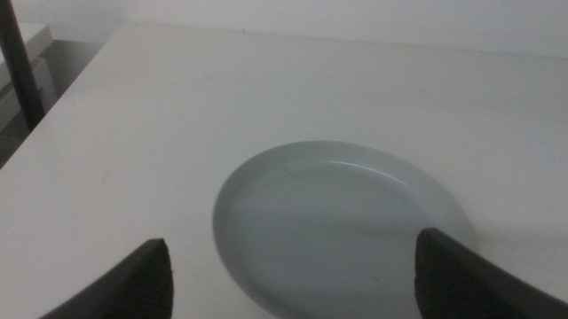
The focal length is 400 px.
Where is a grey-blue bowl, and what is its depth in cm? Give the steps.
Pixel: (342, 225)
Endpoints: (213, 229), (474, 229)
Span in pixels = 474 - 213 = 261 px
Real span ≈ 18.2 cm
Distance = focal length · real span / span in pixels = 400 · 18.2 / 261 = 27.9 cm
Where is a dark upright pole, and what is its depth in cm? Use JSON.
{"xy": [18, 62], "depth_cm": 37.2}
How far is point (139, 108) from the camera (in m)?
0.41
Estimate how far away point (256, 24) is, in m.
0.59
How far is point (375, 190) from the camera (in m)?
0.33
